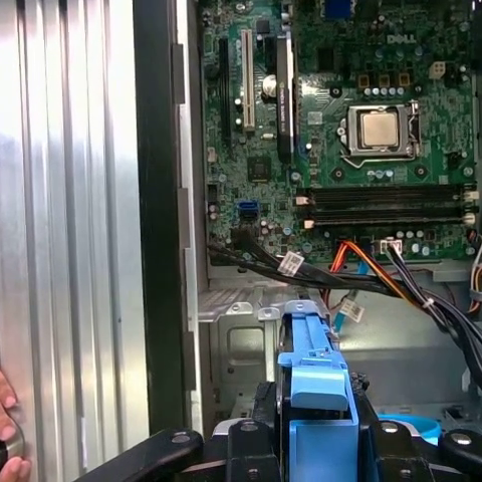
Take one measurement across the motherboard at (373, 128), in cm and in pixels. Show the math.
True size ≈ 24.2 cm
Edge pixels: (205, 132), (471, 127)
Size in pixels = √((471 - 205)² + (132 - 127)²) = 266 px
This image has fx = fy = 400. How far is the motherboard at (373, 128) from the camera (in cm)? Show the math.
Depth = focal length × true size / size in pixels = 400 × 24.2 / 266 = 36.4 cm
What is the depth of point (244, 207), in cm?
35.5
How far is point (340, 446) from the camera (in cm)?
11.7
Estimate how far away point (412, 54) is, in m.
0.36
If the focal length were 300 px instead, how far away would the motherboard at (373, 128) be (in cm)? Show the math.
Depth = focal length × true size / size in pixels = 300 × 24.2 / 266 = 27.3 cm
